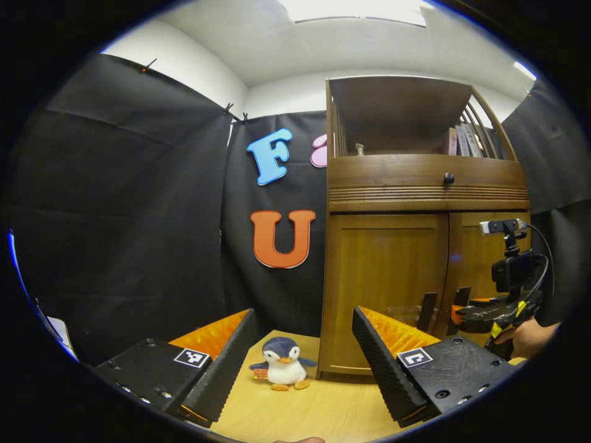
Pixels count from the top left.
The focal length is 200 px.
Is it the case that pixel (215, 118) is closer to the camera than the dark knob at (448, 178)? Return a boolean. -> False
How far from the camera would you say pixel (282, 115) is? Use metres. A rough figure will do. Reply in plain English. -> Pixel (282, 115) is at a depth of 0.99 metres.
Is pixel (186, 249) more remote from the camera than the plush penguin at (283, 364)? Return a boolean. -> True
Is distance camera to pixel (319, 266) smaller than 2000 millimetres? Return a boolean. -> True
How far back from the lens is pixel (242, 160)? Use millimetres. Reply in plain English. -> From the viewpoint of this photo, pixel (242, 160) is 959 millimetres away.
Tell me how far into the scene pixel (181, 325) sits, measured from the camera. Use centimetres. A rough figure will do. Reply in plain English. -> Pixel (181, 325) lies at roughly 61 centimetres from the camera.
